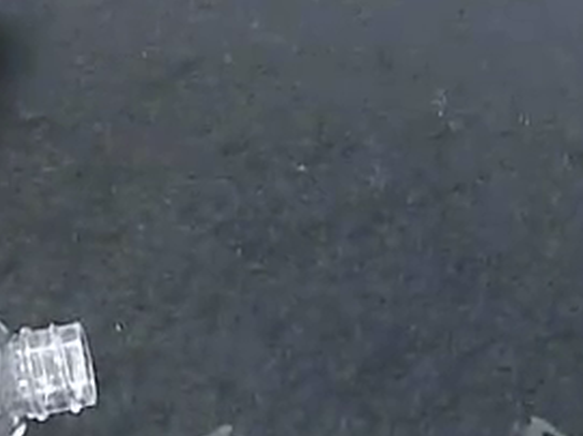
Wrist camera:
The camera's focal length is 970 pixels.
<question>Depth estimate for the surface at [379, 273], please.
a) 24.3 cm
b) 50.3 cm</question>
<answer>a</answer>
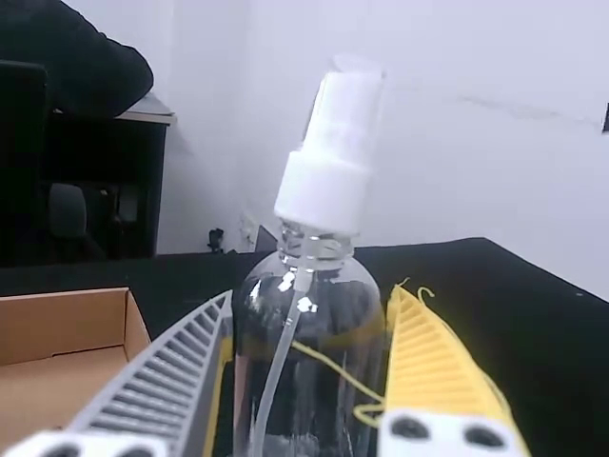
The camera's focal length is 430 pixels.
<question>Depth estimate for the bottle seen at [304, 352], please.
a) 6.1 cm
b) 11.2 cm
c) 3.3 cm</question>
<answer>b</answer>
